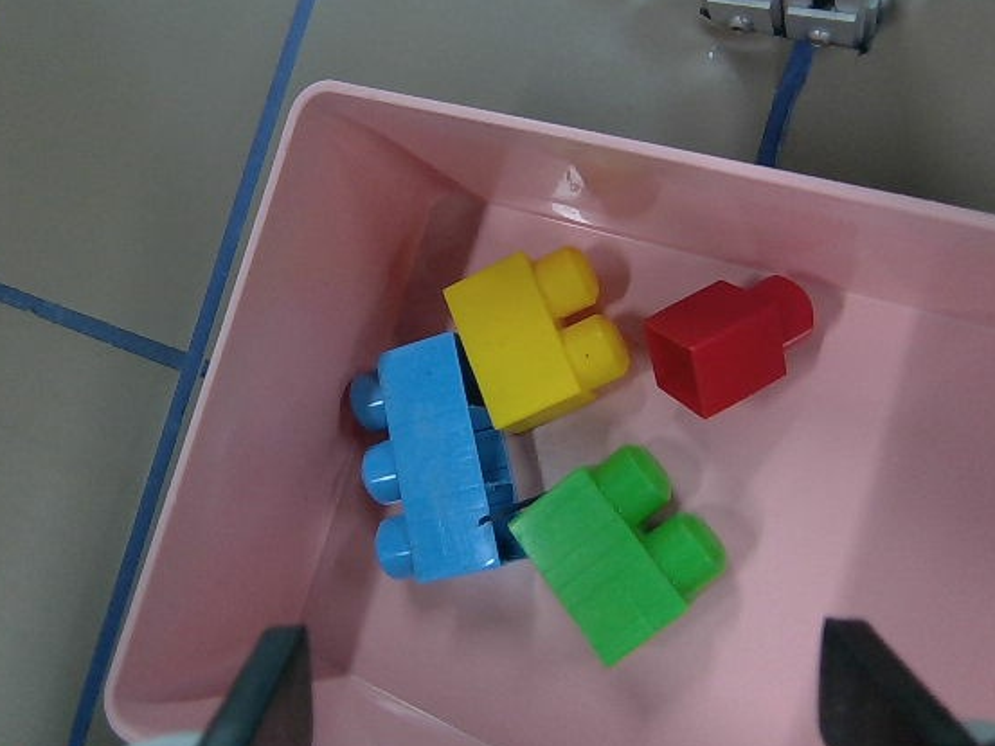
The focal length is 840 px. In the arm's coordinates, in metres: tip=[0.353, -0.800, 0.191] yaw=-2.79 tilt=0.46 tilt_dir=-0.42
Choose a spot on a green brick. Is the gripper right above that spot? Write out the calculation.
Green brick: at (612, 559)
Spot straight below the gripper: (674, 579)
Gap right in the image ≈ -0.022 m
Gap up in the image ≈ 0.007 m
Image right, in the arm's axes = (cos(yaw), sin(yaw)) = (cos(-2.79), sin(-2.79)) = (-0.939, -0.344)
Image up, in the arm's axes = (-sin(yaw), cos(yaw)) = (0.344, -0.939)
Move = gap right × image right + gap up × image up = -0.022 × (-0.939, -0.344) + 0.007 × (0.344, -0.939) = (0.023, 0.001) m
Target = tip + move = (0.353, -0.800) + (0.023, 0.001) = (0.376, -0.799) m
Length of the move = √(0.023² + 0.001²) = 0.023 m
Lined up (within 0.02 m)? 0.023 ≥ 0.02, so no
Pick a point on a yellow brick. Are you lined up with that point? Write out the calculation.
Yellow brick: at (529, 340)
Spot straight below the gripper: (674, 579)
Gap right in the image ≈ -0.050 m
Gap up in the image ≈ 0.091 m
Image right, in the arm's axes = (cos(yaw), sin(yaw)) = (cos(-2.79), sin(-2.79)) = (-0.939, -0.344)
Image up, in the arm's axes = (-sin(yaw), cos(yaw)) = (0.344, -0.939)
Move = gap right × image right + gap up × image up = -0.050 × (-0.939, -0.344) + 0.091 × (0.344, -0.939) = (0.078, -0.068) m
Target = tip + move = (0.353, -0.800) + (0.078, -0.068) = (0.431, -0.868) m
Length of the move = √(0.078² + (-0.068)²) = 0.103 m
Lined up (within 0.02 m)? 0.103 ≥ 0.02, so no
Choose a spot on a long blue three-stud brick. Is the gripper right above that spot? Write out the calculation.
Long blue three-stud brick: at (438, 457)
Spot straight below the gripper: (674, 579)
Gap right in the image ≈ -0.090 m
Gap up in the image ≈ 0.047 m
Image right, in the arm's axes = (cos(yaw), sin(yaw)) = (cos(-2.79), sin(-2.79)) = (-0.939, -0.344)
Image up, in the arm's axes = (-sin(yaw), cos(yaw)) = (0.344, -0.939)
Move = gap right × image right + gap up × image up = -0.090 × (-0.939, -0.344) + 0.047 × (0.344, -0.939) = (0.101, -0.013) m
Target = tip + move = (0.353, -0.800) + (0.101, -0.013) = (0.454, -0.813) m
Length of the move = √(0.101² + (-0.013)²) = 0.102 m
Lined up (within 0.02 m)? 0.102 ≥ 0.02, so no
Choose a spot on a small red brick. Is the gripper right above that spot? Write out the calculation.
Small red brick: at (726, 347)
Spot straight below the gripper: (674, 579)
Gap right in the image ≈ 0.025 m
Gap up in the image ≈ 0.079 m
Image right, in the arm's axes = (cos(yaw), sin(yaw)) = (cos(-2.79), sin(-2.79)) = (-0.939, -0.344)
Image up, in the arm's axes = (-sin(yaw), cos(yaw)) = (0.344, -0.939)
Move = gap right × image right + gap up × image up = 0.025 × (-0.939, -0.344) + 0.079 × (0.344, -0.939) = (0.004, -0.083) m
Target = tip + move = (0.353, -0.800) + (0.004, -0.083) = (0.357, -0.883) m
Length of the move = √(0.004² + (-0.083)²) = 0.083 m
Lined up (within 0.02 m)? 0.083 ≥ 0.02, so no
